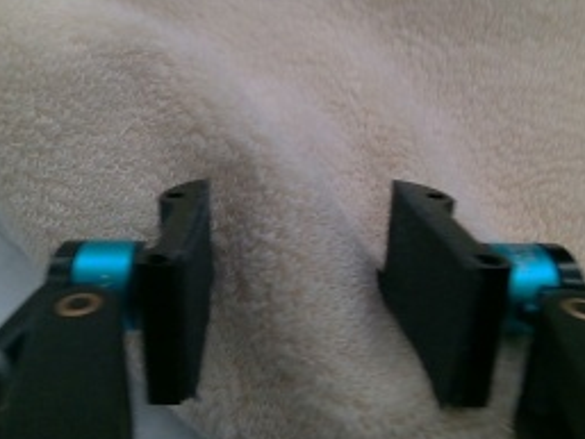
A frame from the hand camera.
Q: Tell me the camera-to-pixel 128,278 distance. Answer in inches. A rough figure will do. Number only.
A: 3
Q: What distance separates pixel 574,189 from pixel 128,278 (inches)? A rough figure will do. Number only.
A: 5
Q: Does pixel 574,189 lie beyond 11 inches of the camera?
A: no
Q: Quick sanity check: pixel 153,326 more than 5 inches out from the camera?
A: no
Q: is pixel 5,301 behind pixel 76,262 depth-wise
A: yes
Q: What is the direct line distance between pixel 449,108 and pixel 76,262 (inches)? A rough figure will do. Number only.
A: 5
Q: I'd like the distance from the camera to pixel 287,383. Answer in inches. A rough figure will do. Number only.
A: 4
